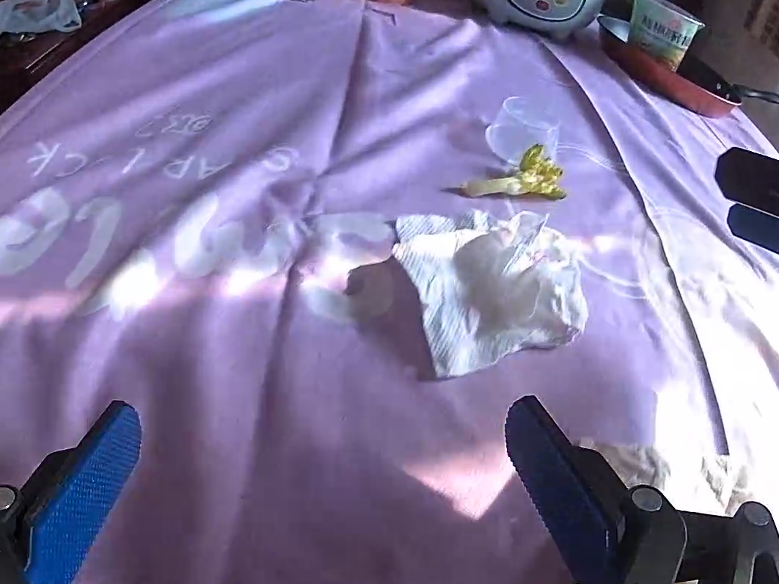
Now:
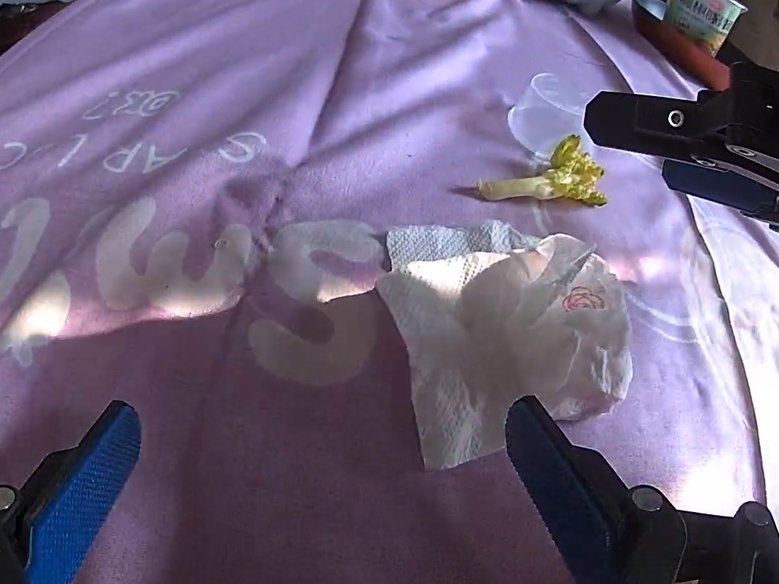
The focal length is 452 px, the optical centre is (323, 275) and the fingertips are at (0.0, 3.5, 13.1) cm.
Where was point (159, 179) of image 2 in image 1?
[213, 183]
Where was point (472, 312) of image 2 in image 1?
[462, 269]
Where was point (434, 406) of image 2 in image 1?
[440, 332]
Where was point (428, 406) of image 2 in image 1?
[436, 331]
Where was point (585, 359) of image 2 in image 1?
[547, 296]
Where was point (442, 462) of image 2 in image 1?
[449, 370]
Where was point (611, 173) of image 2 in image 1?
[571, 173]
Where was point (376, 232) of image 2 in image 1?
[388, 220]
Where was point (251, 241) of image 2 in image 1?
[294, 227]
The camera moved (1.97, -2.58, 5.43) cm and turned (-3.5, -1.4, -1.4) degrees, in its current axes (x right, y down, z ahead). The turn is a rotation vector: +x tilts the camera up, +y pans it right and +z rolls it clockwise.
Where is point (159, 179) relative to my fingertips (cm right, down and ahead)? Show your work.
In image 1: (213, 183)
Lens distortion: too large to triangulate
Depth by eye ≈ 18.8 cm
Right of the camera ≈ -7.3 cm
Down from the camera ≈ -4.3 cm
Offset = (right, down, depth) - fingertips = (-7.3, -4.3, 18.8) - (0.0, 3.5, 13.1) = (-7.3, -7.8, 5.7) cm
Between the fingers? no
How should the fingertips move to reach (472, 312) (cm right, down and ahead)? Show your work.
In image 1: (462, 269)
Lens distortion: small
Corrected for the turn = (462, 269) rotated by (3.5, 1.4, 1.4) degrees = (475, 245)
Parallax in y = 245 - 312 = -67 px
Pixels from centre = 245 - 275 = -30 px
Depth = (focal length · move down - pixels from centre · move ahead) / parallax = (452 · (-2.58) - (-30) · 5.43) / (-67) = (-1166.16 - (-162.9)) / (-67) = -1003.26 / (-67) = 15.0 cm
Right of the camera = (x - centre x) · depth / focal length = (472 - 323) · 15.0 / 452 = 4.9 cm
Down from the camera = (y - centre y) · depth / focal length = (312 - 275) · 15.0 / 452 = 1.2 cm
Offset = (right, down, depth) - fingertips = (4.9, 1.2, 15.0) - (0.0, 3.5, 13.1) = (4.9, -2.3, 1.9) cm
Between the fingers? no
